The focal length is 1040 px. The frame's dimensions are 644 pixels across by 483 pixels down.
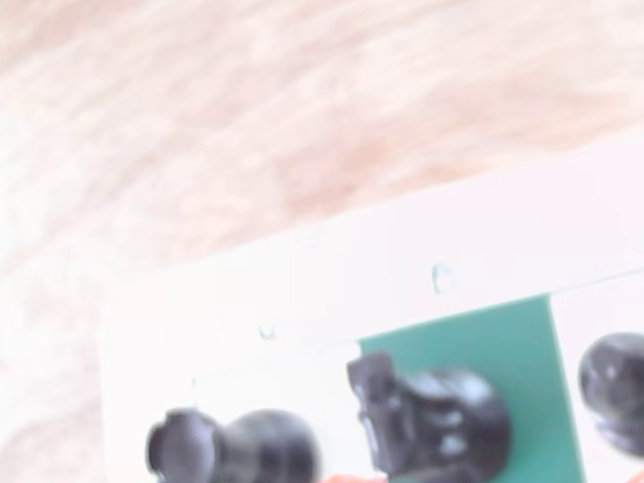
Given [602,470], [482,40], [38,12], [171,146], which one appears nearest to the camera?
[602,470]

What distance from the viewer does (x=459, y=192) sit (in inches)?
7.59

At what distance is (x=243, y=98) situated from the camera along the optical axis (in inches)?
8.68

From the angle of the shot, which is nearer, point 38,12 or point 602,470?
point 602,470

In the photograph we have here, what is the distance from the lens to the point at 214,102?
224 millimetres

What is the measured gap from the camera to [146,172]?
22.7 cm

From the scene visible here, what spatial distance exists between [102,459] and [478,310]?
0.089 m

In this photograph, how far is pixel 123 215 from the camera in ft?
0.744

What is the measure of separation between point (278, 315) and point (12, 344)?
0.074 metres

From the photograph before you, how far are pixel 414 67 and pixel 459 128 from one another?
0.017 metres

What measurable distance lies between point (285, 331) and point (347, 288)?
0.015 metres

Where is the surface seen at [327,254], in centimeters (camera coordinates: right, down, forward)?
(0.1, 0.3, 20.1)

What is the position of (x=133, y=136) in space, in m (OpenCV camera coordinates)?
(-0.044, -0.024, 0.231)

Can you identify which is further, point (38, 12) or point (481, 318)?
point (38, 12)

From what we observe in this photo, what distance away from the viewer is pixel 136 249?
22.3 cm

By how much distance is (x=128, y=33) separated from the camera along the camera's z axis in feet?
0.791

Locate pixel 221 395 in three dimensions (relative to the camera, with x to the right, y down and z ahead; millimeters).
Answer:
(-21, 30, 204)

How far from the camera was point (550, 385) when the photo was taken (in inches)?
6.93

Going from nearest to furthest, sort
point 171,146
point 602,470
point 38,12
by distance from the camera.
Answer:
point 602,470
point 171,146
point 38,12

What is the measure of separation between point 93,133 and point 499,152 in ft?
0.329

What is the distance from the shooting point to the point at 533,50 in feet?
0.637

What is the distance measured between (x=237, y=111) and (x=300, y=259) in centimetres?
3.8

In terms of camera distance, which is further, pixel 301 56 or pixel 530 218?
pixel 301 56
